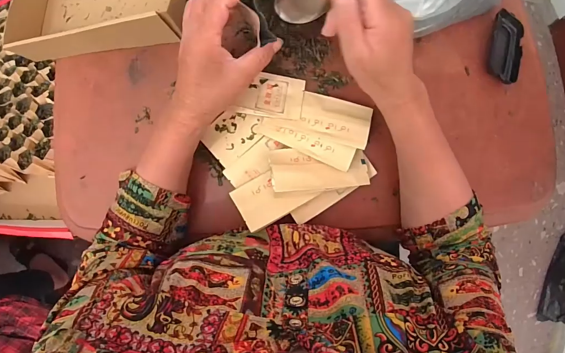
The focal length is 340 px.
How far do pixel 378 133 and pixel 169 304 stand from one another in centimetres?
29.9

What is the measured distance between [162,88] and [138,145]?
8.2 cm

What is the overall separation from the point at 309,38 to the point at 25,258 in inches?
49.78

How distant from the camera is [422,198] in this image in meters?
0.341

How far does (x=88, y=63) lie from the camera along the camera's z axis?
0.410 metres

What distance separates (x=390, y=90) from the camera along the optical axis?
29.2cm

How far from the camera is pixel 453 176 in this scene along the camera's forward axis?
33.3 cm

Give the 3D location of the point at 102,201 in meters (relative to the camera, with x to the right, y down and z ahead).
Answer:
(-0.248, 0.040, 0.424)

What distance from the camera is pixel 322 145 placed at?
37.8cm

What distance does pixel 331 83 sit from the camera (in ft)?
1.312

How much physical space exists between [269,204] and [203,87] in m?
0.144

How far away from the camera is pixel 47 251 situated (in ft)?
3.421

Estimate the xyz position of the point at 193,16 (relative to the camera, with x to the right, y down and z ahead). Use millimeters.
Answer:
(-82, -153, 291)

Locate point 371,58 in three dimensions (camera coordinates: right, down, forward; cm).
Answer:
(7.9, -9.7, 27.1)

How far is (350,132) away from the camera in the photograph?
0.372 meters

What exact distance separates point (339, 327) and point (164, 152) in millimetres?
236

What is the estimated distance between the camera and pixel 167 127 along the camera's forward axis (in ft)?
1.088
